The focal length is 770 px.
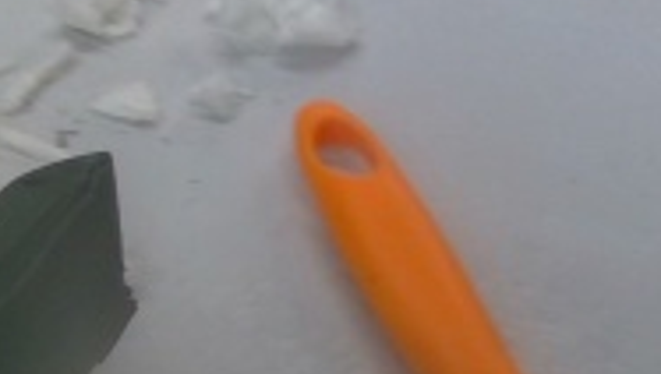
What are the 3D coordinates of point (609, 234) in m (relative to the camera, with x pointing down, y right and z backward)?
(0.013, 0.075, -0.203)

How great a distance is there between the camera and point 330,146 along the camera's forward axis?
0.731ft

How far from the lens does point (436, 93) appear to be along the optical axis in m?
0.24

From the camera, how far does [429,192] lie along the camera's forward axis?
213 millimetres

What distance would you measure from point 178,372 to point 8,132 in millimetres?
96

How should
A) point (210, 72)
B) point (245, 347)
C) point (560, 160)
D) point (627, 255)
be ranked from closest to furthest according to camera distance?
point (245, 347), point (627, 255), point (560, 160), point (210, 72)

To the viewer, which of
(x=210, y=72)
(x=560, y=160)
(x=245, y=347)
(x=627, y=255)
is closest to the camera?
(x=245, y=347)

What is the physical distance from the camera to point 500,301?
0.614 feet

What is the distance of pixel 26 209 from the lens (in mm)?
83

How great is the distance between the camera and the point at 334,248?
19.8cm

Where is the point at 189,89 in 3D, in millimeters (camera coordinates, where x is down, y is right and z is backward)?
(-31, -44, -241)

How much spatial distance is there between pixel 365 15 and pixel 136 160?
10.3 centimetres

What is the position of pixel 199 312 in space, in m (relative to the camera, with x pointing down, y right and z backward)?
(0.029, -0.030, -0.183)

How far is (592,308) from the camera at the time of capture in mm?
186

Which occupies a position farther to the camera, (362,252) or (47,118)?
(47,118)

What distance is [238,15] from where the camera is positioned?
0.870 ft

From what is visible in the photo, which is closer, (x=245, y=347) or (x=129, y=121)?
(x=245, y=347)

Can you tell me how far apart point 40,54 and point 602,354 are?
7.62 inches

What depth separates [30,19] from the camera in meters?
0.27

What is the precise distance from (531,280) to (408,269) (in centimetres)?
3.5

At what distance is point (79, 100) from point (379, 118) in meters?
0.09

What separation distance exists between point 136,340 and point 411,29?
0.15 m

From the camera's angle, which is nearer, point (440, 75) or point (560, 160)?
point (560, 160)
